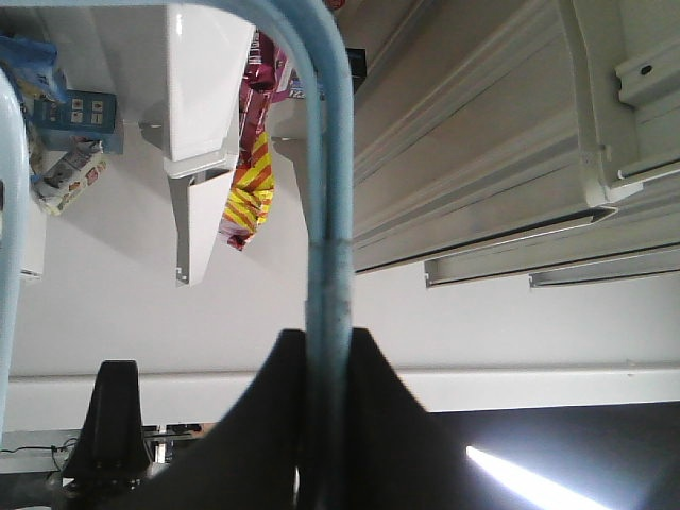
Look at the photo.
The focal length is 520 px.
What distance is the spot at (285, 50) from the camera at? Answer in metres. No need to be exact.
The depth is 0.10 metres.
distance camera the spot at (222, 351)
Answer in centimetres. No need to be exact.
The depth is 129 centimetres.
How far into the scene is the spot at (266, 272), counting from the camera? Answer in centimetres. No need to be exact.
That's 135 centimetres.
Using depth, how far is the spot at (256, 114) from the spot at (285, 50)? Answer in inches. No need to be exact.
It's about 15 inches.
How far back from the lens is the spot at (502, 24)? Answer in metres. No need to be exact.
Its depth is about 0.49 metres.
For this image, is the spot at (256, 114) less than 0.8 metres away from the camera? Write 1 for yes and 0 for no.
1
